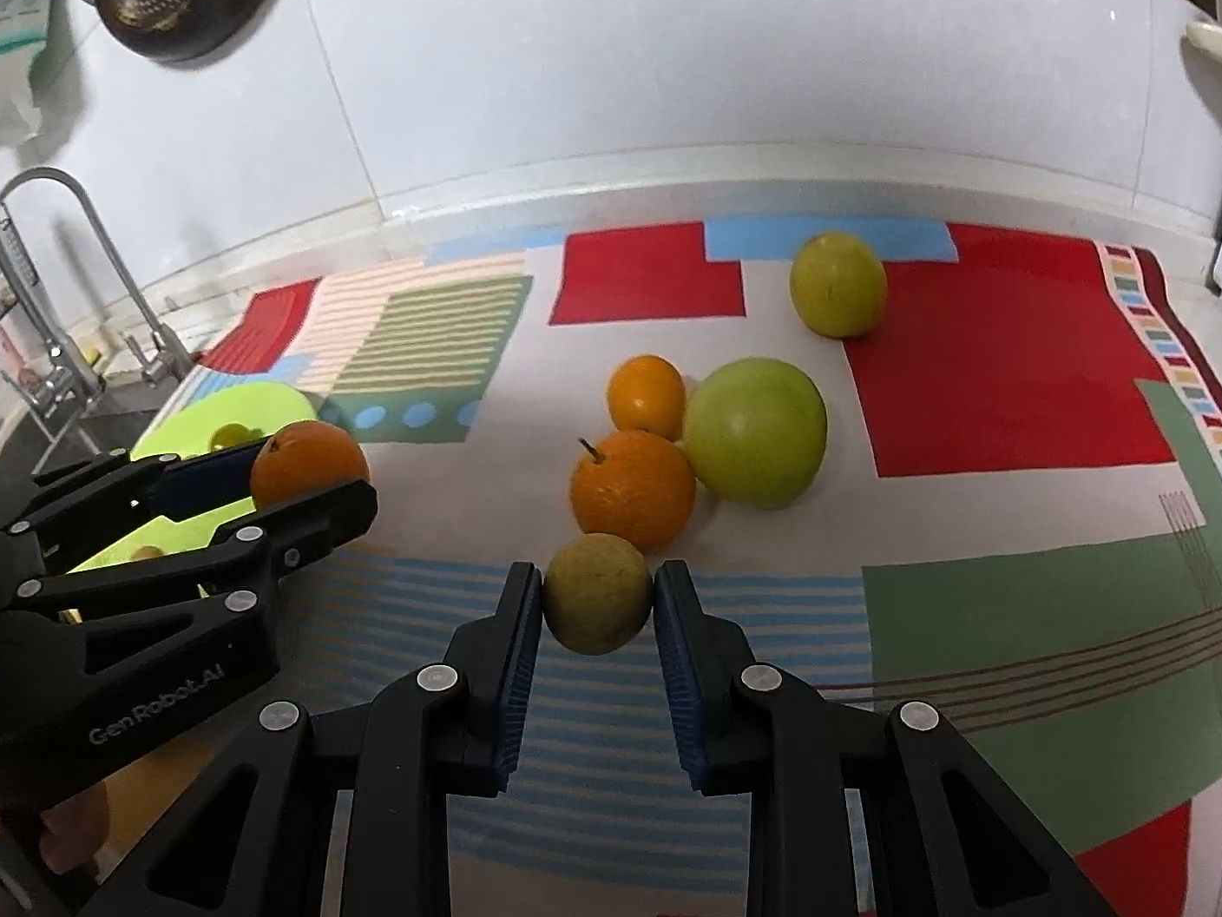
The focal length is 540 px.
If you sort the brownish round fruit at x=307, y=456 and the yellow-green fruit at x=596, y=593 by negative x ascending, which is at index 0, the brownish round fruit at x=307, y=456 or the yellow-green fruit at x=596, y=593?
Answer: the yellow-green fruit
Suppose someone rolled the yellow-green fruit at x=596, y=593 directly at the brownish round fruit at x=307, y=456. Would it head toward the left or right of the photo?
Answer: left
